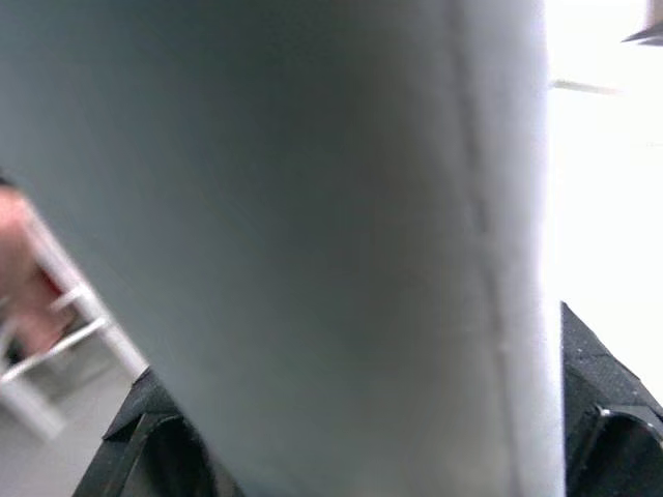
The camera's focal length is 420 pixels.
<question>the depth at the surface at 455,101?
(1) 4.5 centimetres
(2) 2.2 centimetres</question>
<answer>1</answer>
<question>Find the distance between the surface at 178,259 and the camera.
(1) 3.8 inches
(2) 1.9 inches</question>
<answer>2</answer>
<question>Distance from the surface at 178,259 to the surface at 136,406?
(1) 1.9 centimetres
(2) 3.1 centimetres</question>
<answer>2</answer>
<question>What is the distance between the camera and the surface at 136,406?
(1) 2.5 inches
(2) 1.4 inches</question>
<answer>1</answer>
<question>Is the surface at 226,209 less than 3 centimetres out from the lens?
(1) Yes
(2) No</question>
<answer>2</answer>
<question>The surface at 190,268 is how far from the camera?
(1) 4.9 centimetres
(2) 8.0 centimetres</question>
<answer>1</answer>
